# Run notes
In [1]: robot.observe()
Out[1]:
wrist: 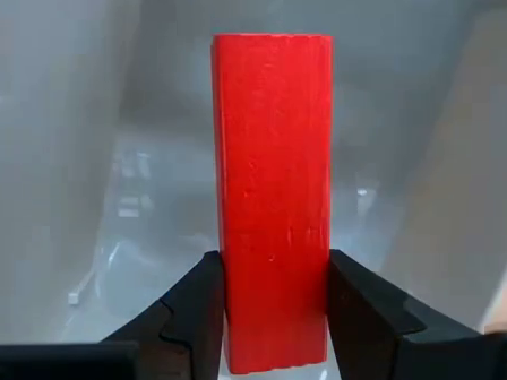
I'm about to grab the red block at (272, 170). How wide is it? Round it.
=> 1 inch.
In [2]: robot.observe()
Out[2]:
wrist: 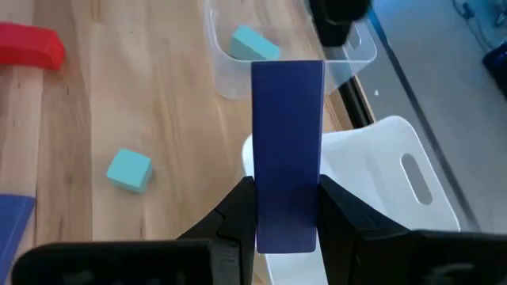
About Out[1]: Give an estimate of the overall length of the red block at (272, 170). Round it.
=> 3 inches.
